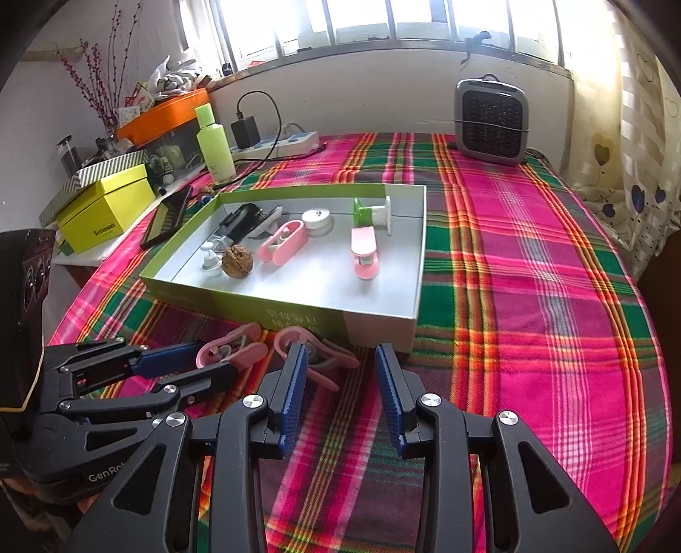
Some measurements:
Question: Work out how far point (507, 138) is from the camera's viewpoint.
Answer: 27.8 cm

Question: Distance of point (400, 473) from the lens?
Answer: 10.2 cm

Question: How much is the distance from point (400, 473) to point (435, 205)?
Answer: 24.0 cm

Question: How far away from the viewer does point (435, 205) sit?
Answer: 25.1 cm

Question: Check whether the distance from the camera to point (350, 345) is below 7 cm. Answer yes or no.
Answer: No

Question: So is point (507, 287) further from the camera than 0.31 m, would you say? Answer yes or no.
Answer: No

